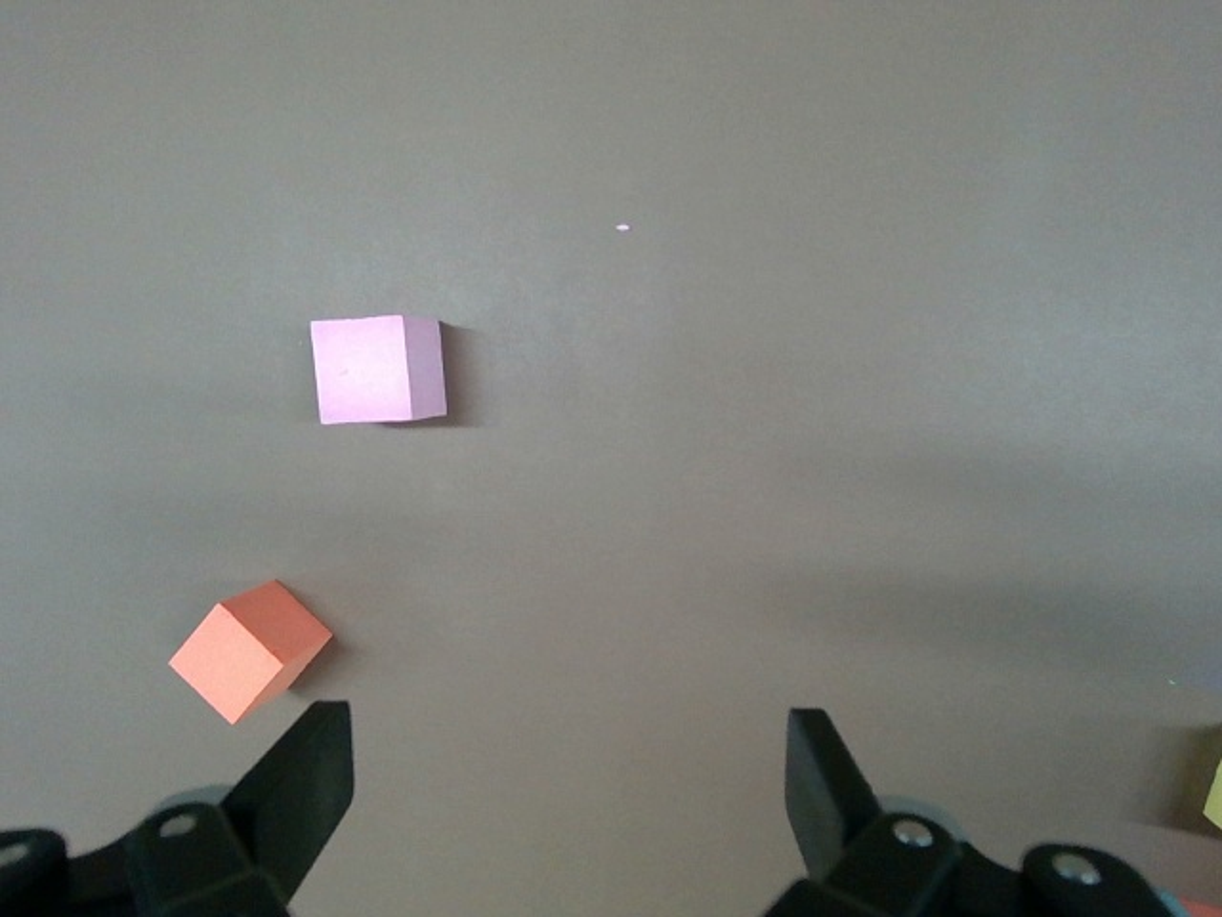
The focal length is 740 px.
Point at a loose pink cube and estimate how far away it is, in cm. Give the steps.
Pixel: (379, 369)
Edge pixels: (315, 375), (444, 365)
Span in the image = sqrt((444 - 315)^2 + (375 - 365)^2) = 129 px
Actual span ≈ 8.0 cm
Depth = focal length * actual span / span in the image = 740 * 8.0 / 129 = 45.9 cm
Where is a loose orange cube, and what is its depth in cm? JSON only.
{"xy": [251, 652], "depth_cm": 47.4}
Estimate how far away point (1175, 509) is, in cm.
44.5
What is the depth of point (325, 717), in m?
0.140
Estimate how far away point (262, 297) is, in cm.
51.0
